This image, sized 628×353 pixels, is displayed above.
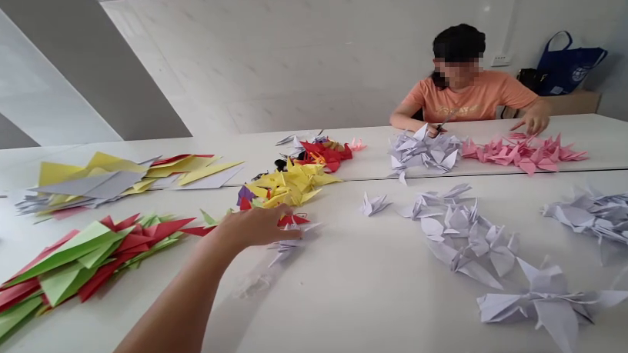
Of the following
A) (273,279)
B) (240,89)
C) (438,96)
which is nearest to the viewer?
(273,279)

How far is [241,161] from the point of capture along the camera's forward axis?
0.931 metres

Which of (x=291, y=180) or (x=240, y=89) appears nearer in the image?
(x=291, y=180)

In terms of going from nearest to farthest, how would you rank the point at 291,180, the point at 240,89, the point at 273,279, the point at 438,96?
the point at 273,279 → the point at 291,180 → the point at 438,96 → the point at 240,89

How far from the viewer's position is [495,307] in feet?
0.799

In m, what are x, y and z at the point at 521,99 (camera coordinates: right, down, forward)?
(0.891, -0.450, 0.902)

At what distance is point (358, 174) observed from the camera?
0.687 m

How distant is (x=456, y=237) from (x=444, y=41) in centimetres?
102.5

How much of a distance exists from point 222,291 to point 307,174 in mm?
381

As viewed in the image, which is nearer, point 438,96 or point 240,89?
point 438,96

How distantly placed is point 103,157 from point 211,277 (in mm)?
983

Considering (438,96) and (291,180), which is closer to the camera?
(291,180)

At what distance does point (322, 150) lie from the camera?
0.773 metres

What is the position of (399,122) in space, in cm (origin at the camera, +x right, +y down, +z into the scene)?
(39.5, -33.4, 107.9)

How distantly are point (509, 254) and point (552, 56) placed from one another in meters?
2.077

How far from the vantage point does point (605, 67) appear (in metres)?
1.211

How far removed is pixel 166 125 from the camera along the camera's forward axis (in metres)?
1.972

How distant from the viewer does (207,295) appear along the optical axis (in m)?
0.282

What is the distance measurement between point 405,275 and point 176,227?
0.476 meters

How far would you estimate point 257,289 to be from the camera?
38.7 centimetres

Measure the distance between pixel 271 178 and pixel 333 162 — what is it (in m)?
0.203

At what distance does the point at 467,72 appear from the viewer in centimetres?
88.6

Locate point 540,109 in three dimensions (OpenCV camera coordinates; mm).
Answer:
(798, -322, 725)
